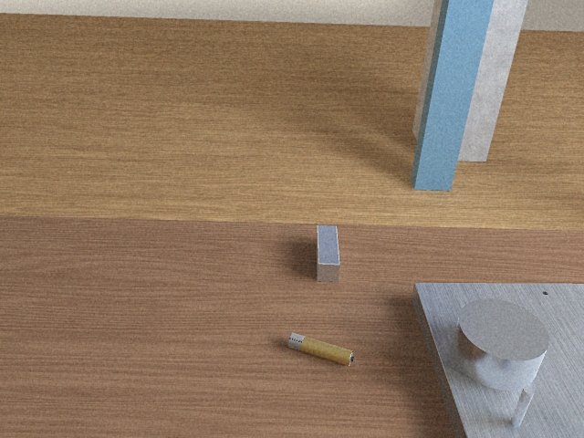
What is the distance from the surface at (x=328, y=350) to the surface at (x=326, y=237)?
about 118 millimeters
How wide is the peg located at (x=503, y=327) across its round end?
about 54 millimeters
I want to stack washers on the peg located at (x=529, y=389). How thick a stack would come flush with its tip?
about 29 millimeters
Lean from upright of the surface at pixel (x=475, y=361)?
about 0°
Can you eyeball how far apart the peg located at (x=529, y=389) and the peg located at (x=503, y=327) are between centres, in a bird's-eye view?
about 50 millimeters
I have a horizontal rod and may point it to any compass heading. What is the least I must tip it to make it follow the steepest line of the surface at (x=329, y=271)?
about 90°
